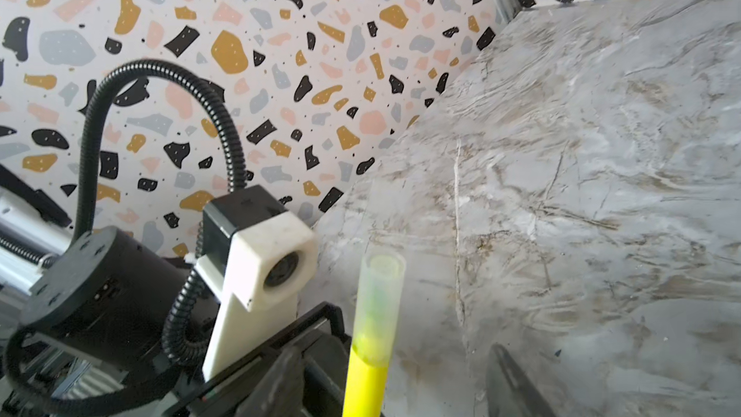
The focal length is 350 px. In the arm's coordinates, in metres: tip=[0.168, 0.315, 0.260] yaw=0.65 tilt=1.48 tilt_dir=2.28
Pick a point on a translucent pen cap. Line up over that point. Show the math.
Translucent pen cap: pixel (376, 292)
Going straight down, the gripper lands: below the image
Offset right in the image ≈ -0.007 m
Offset up in the image ≈ 0.027 m
Image right, in the arm's axes = (cos(yaw), sin(yaw)) = (cos(0.65), sin(0.65)) = (0.796, 0.605)
Image up, in the arm's axes = (-sin(yaw), cos(yaw)) = (-0.605, 0.796)
Move = offset right · image right + offset up · image up = -0.007 · (0.796, 0.605) + 0.027 · (-0.605, 0.796) = (-0.022, 0.017) m
Goal = tip + move = (0.168, 0.315) + (-0.022, 0.017) = (0.146, 0.332) m
Length of the move = √((-0.022)² + 0.017²) = 0.028 m
Lined up before the move (within 0.02 m)? 0.028 ≥ 0.02, so no
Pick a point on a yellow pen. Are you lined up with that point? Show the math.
Yellow pen: pixel (362, 397)
Going straight down, the gripper lands: below the image
Offset right in the image ≈ -0.033 m
Offset up in the image ≈ 0.014 m
Image right, in the arm's axes = (cos(yaw), sin(yaw)) = (cos(0.65), sin(0.65)) = (0.796, 0.605)
Image up, in the arm's axes = (-sin(yaw), cos(yaw)) = (-0.605, 0.796)
Move = offset right · image right + offset up · image up = -0.033 · (0.796, 0.605) + 0.014 · (-0.605, 0.796) = (-0.035, -0.009) m
Goal = tip + move = (0.168, 0.315) + (-0.035, -0.009) = (0.133, 0.306) m
Length of the move = √((-0.035)² + (-0.009)²) = 0.036 m
Lined up (within 0.02 m)? 0.036 ≥ 0.02, so no
